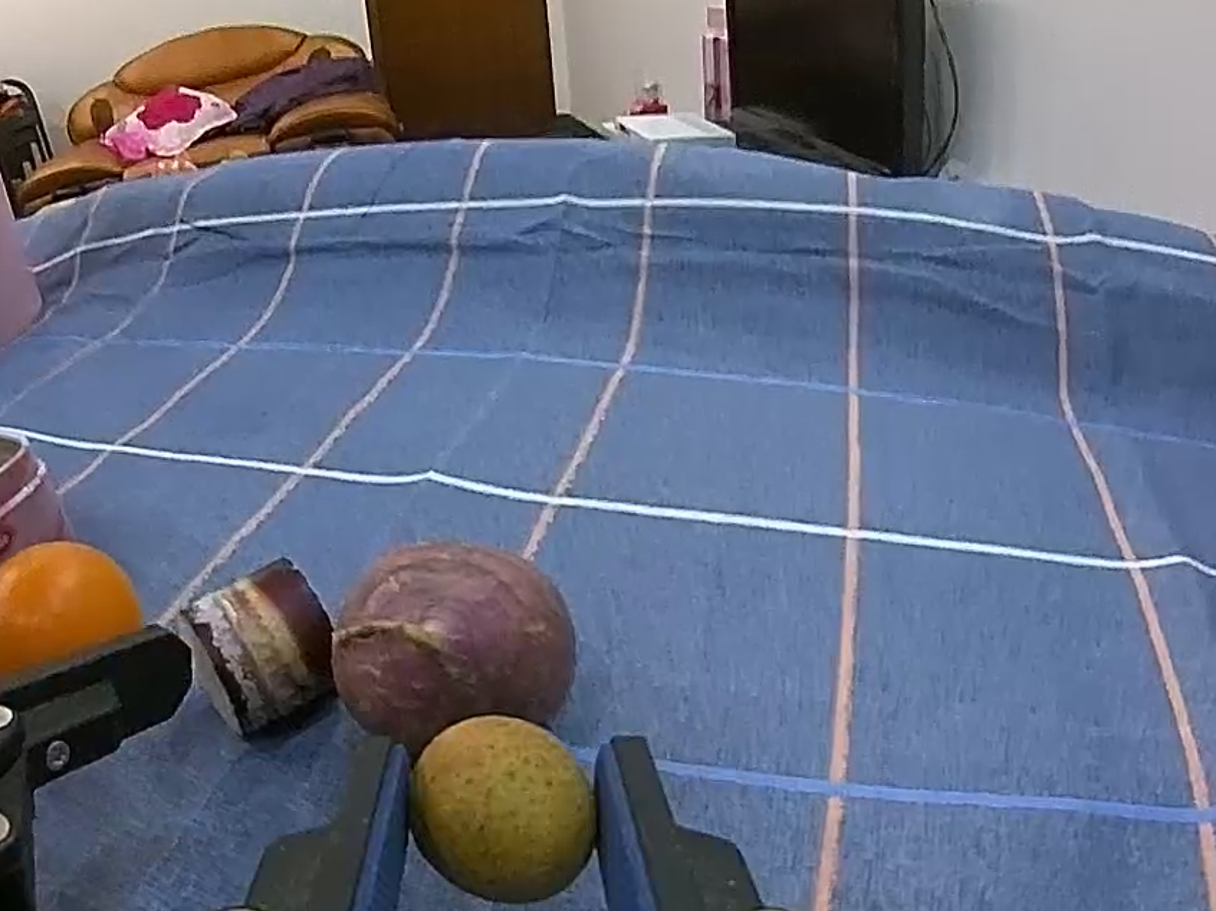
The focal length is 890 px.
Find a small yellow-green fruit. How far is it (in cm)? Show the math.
Location: (502, 806)
Opposite edges: (503, 717), (503, 903)
Apparent size = 903 - 717 = 186 px
Physical size ≈ 2.5 cm
Distance = focal length · physical size / apparent size = 890 · 2.5 / 186 = 12.0 cm
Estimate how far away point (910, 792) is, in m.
0.17
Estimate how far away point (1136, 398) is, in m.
0.28
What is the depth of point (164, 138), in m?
3.05
